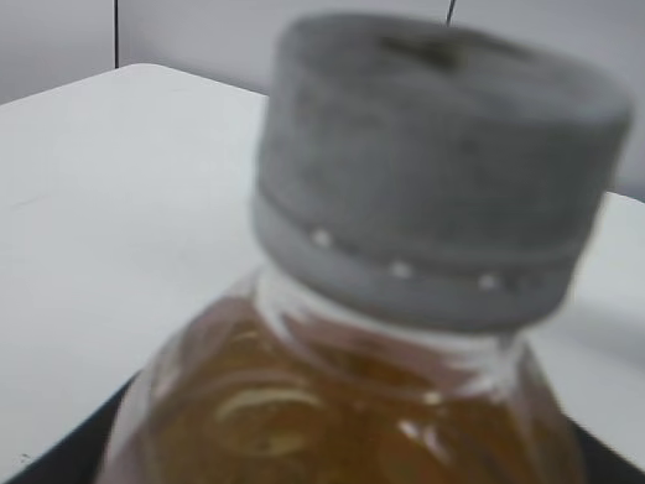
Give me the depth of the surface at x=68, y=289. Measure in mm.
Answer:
I'd estimate 322mm.
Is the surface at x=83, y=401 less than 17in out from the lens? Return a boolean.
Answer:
true
